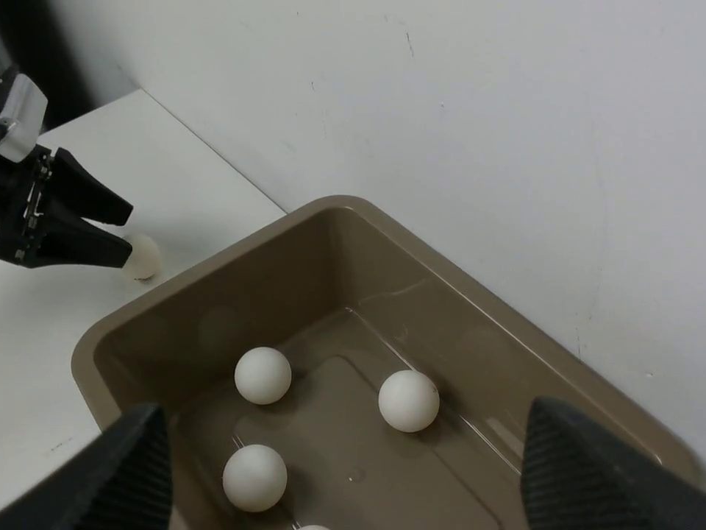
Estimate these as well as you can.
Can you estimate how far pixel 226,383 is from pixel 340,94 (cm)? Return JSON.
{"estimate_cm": 22.3}
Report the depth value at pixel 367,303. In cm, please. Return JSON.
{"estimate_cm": 51.5}
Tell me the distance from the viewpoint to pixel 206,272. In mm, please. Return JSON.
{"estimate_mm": 441}
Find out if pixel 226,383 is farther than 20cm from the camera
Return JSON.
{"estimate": true}
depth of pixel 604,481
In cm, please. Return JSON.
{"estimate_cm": 8.9}
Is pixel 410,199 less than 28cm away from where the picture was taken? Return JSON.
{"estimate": false}
